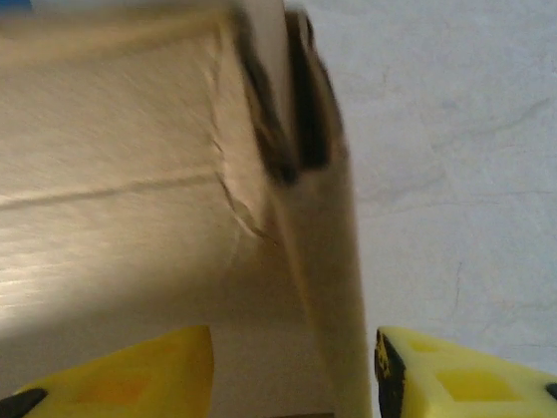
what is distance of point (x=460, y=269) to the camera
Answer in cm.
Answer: 29.8 centimetres
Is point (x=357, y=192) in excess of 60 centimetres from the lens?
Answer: nope
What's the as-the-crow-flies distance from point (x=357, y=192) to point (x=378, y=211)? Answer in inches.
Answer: 0.9 inches
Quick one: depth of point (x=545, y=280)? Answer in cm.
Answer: 29.4 centimetres
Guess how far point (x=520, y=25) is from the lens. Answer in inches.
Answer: 11.3 inches
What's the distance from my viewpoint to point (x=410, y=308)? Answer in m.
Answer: 0.301 metres
